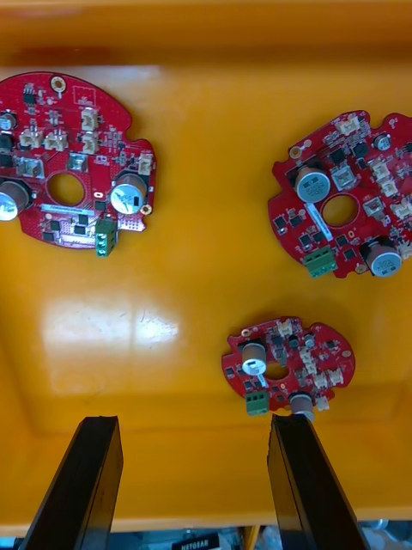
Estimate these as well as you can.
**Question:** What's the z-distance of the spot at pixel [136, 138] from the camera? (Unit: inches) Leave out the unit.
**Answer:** 6.8

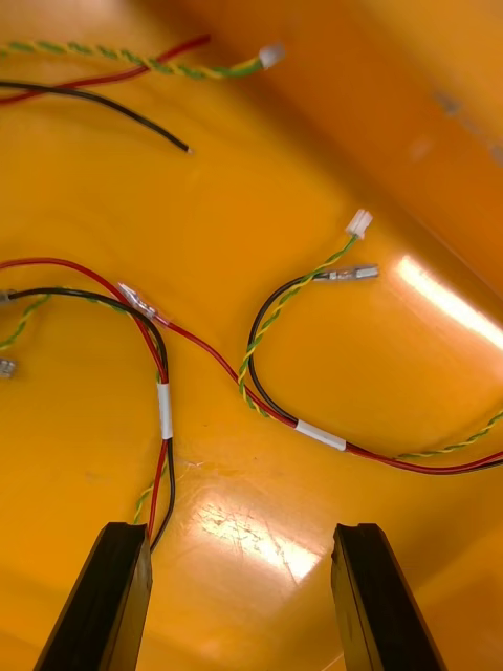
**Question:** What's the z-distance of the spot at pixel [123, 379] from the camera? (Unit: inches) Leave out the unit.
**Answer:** 6.1

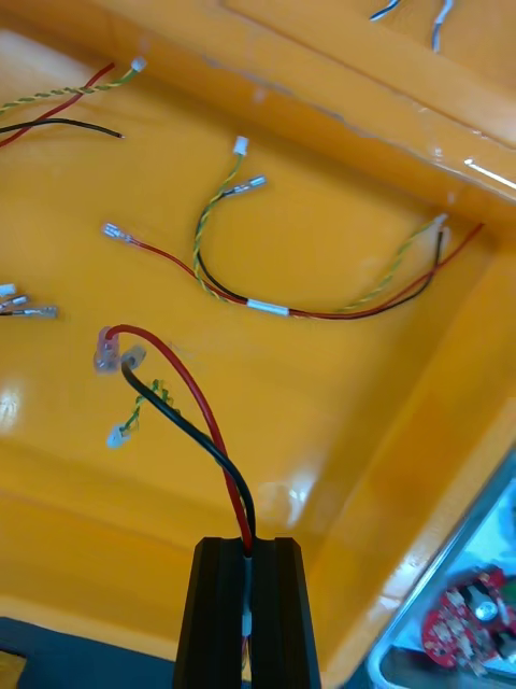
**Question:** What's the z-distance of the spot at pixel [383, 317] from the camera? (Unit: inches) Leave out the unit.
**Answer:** 9.6

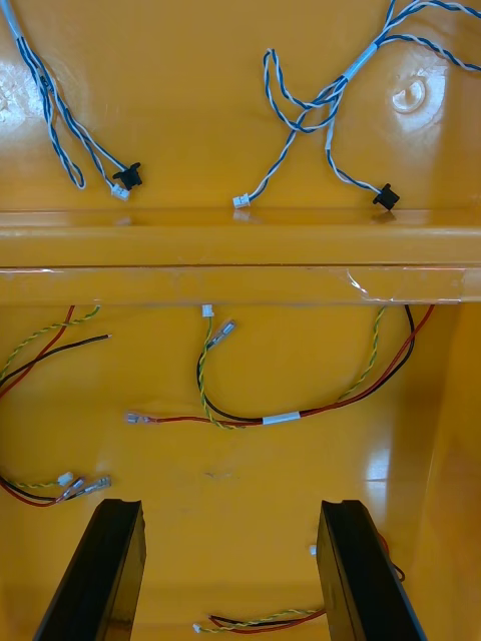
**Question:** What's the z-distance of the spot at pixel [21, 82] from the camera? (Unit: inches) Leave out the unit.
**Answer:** 7.5

